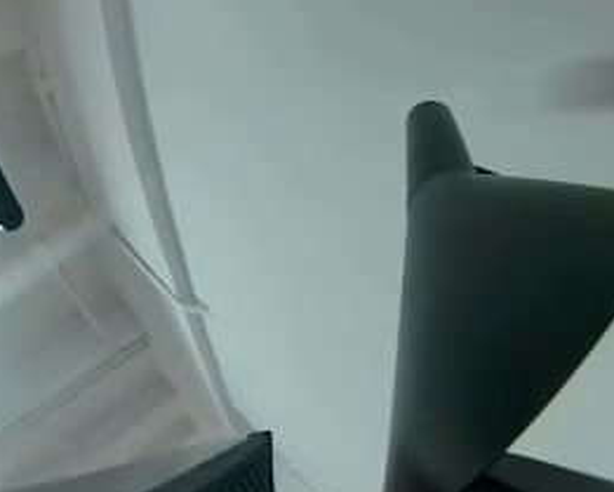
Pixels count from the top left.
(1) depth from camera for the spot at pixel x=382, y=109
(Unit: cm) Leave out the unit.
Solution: 40
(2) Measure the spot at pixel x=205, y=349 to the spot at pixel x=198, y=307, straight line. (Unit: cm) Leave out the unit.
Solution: 34
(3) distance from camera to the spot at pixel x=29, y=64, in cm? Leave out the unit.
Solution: 125
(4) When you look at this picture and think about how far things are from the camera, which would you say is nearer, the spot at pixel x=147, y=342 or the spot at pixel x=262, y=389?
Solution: spot at pixel x=262, y=389
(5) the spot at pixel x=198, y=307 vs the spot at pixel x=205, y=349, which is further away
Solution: spot at pixel x=205, y=349
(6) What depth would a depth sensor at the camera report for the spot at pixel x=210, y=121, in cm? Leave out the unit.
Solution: 68
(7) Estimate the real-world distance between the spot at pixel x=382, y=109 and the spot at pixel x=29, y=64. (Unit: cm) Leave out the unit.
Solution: 167
